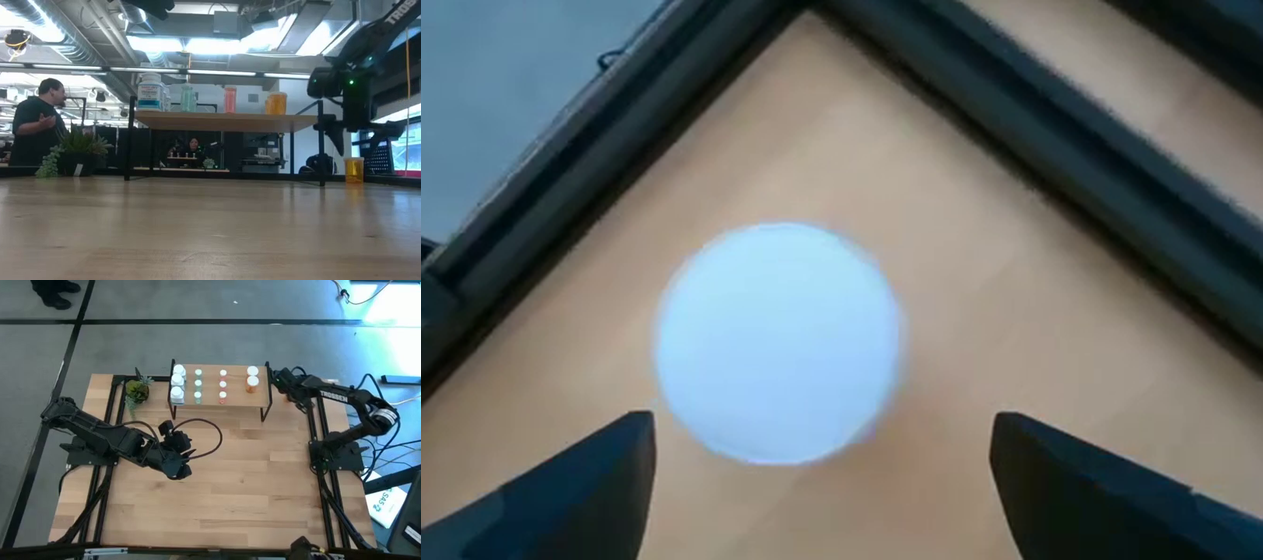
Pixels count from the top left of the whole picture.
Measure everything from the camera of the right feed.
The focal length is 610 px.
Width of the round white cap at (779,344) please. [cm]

roughly 4.6 cm

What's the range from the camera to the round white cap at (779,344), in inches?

That's 4.3 in.

